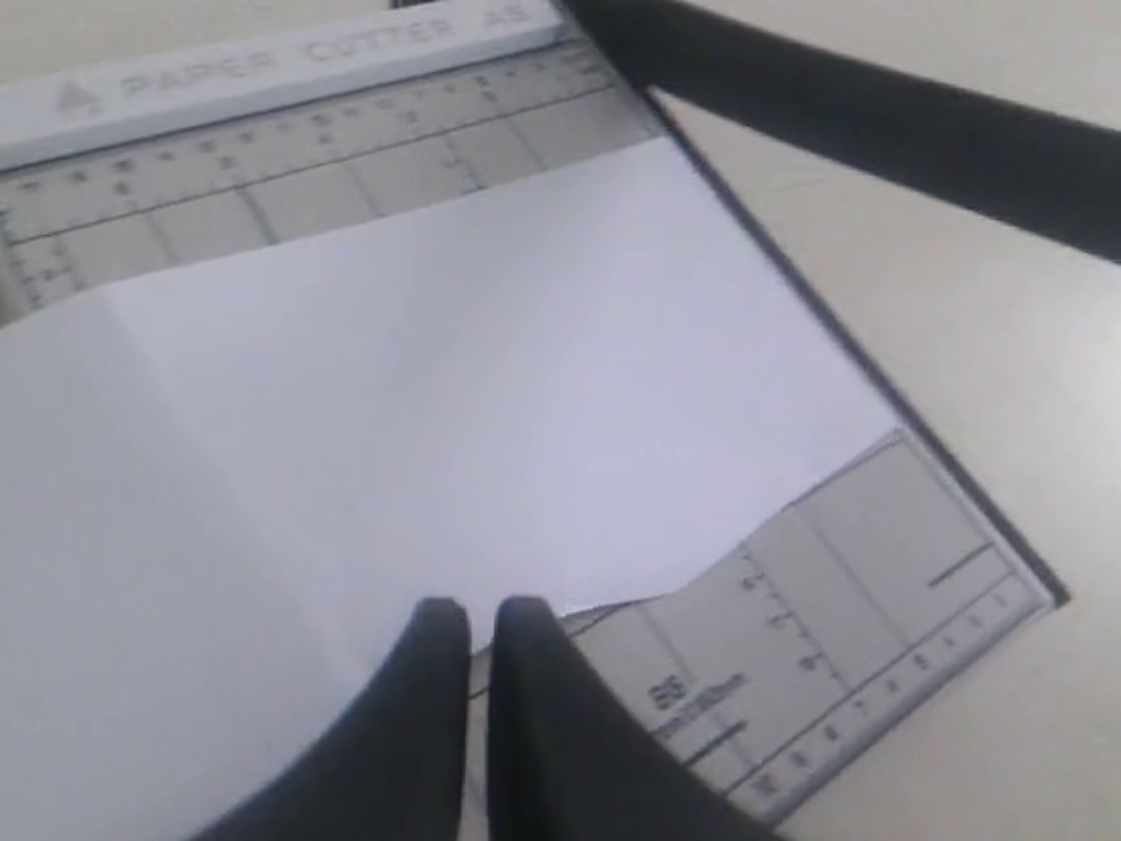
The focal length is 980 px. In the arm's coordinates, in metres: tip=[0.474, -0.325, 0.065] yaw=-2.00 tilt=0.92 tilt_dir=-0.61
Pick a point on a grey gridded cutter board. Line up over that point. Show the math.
Grey gridded cutter board: pixel (778, 664)
Spot straight below the gripper: (390, 784)
Offset right in the picture ≈ 0.080 m
Offset up in the picture ≈ 0.029 m
Picture right, in the arm's axes = (cos(yaw), sin(yaw)) = (cos(-2.00), sin(-2.00)) = (-0.416, -0.909)
Picture up, in the arm's axes = (-sin(yaw), cos(yaw)) = (0.909, -0.416)
Move = offset right × picture right + offset up × picture up = 0.080 × (-0.416, -0.909) + 0.029 × (0.909, -0.416) = (-0.007, -0.085) m
Target = tip + move = (0.474, -0.325) + (-0.007, -0.085) = (0.467, -0.410) m
Distance to move = √((-0.007)² + (-0.085)²) = 0.085 m
Lined up before moving (within 0.02 m)? 0.085 ≥ 0.02, so no
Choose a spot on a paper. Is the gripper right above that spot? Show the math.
Paper: pixel (148, 521)
Spot straight below the gripper: (390, 784)
Offset right in the picture ≈ -0.049 m
Offset up in the picture ≈ 0.044 m
Picture right, in the arm's axes = (cos(yaw), sin(yaw)) = (cos(-2.00), sin(-2.00)) = (-0.416, -0.909)
Picture up, in the arm's axes = (-sin(yaw), cos(yaw)) = (0.909, -0.416)
Move = offset right × picture right + offset up × picture up = -0.049 × (-0.416, -0.909) + 0.044 × (0.909, -0.416) = (0.060, 0.026) m
Target = tip + move = (0.474, -0.325) + (0.060, 0.026) = (0.534, -0.299) m
Distance to move = √(0.060² + 0.026²) = 0.065 m
Lined up (within 0.02 m)? 0.065 ≥ 0.02, so no
